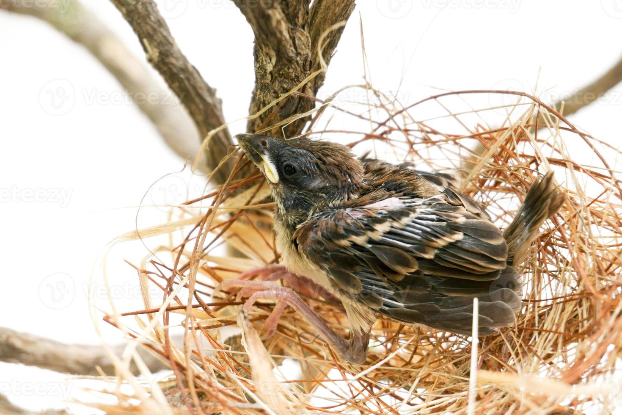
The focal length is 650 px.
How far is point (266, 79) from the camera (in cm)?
16.9
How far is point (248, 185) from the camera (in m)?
0.199
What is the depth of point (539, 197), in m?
0.160
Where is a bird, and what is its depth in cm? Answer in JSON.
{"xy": [389, 243], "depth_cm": 15.5}
